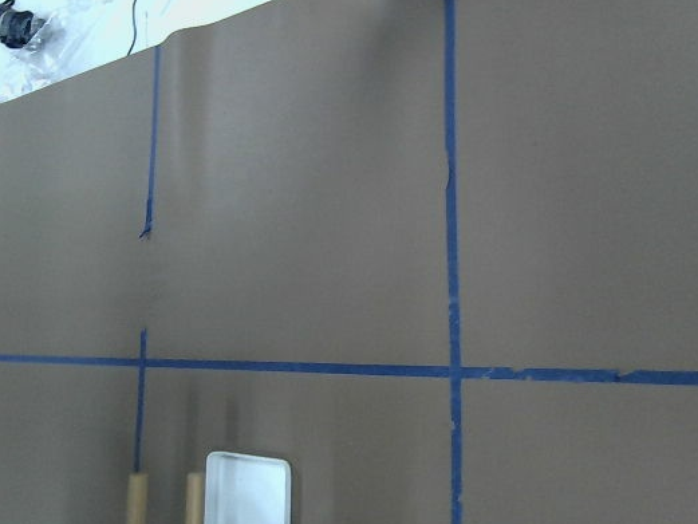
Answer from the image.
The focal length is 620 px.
**Question:** How far back from the lens is the surface at (245, 237), in cm? Digits only.
**Answer:** 67.1

**Question:** how far the surface at (245, 237) from the surface at (111, 35)
[cm] Digits only.
**Answer:** 54.7

**Question:** Which one is farther, camera-wise: the surface at (111, 35) or the surface at (200, 382)?
**Answer:** surface at (111, 35)

